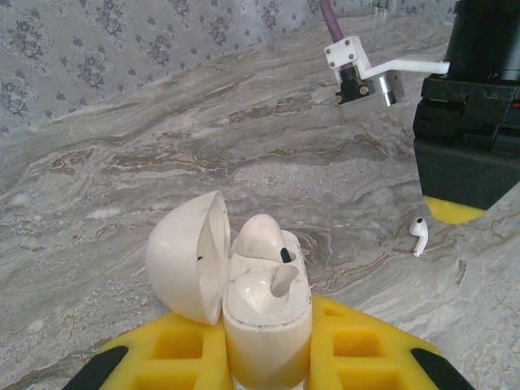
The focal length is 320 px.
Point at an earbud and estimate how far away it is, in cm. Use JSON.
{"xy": [419, 227], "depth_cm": 25.5}
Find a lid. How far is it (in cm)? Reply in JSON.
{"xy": [187, 256], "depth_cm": 6.6}
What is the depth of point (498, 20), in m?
0.163
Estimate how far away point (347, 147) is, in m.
0.357
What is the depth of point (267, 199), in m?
0.311
